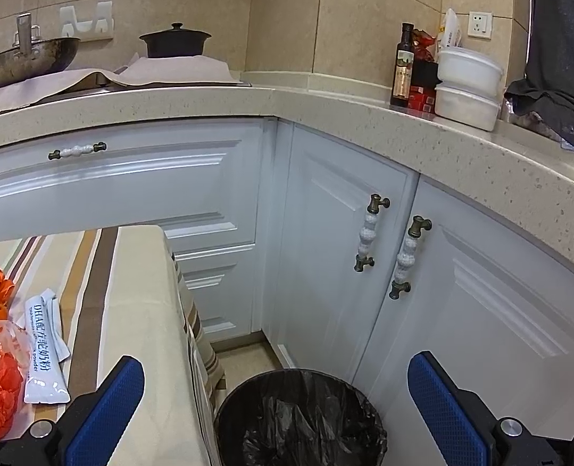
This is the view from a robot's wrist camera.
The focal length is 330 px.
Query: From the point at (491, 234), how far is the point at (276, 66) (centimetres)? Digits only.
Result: 81.2
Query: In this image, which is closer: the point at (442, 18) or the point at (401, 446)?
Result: point at (401, 446)
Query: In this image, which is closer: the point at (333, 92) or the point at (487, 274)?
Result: point at (487, 274)
